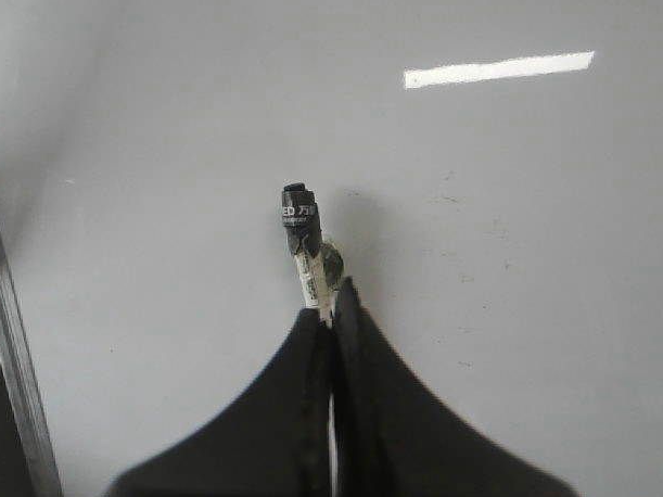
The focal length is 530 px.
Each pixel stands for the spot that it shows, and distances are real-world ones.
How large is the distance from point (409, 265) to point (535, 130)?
112mm

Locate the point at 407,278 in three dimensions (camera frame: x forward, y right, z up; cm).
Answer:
(34.4, 4.9, -1.9)

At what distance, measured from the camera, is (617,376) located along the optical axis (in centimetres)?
34.4

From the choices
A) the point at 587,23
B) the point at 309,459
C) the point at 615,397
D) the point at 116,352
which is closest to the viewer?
the point at 309,459

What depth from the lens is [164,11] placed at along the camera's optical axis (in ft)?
1.050

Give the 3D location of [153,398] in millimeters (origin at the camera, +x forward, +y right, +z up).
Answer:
(379, -124, -104)

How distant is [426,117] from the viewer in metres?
0.321

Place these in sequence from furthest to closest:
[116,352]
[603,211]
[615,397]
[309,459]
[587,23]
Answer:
1. [116,352]
2. [615,397]
3. [603,211]
4. [587,23]
5. [309,459]

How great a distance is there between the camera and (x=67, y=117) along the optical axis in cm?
34.0

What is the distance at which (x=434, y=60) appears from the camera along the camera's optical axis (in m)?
0.313

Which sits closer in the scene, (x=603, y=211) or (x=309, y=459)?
(x=309, y=459)

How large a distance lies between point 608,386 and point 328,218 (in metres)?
0.209

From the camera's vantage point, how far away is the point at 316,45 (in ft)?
1.040

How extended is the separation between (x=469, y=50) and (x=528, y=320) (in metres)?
0.172

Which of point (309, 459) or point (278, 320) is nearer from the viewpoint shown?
point (309, 459)

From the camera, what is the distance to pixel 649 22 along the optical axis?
0.975ft

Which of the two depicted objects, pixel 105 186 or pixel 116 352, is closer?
pixel 105 186

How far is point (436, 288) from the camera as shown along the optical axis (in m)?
0.344

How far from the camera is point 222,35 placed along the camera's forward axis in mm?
320

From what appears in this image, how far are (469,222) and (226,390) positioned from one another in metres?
0.199

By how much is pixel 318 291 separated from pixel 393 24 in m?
0.165

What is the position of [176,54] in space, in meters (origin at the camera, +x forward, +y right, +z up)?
(0.325, -0.095, 0.119)

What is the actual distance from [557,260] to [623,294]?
1.79 inches
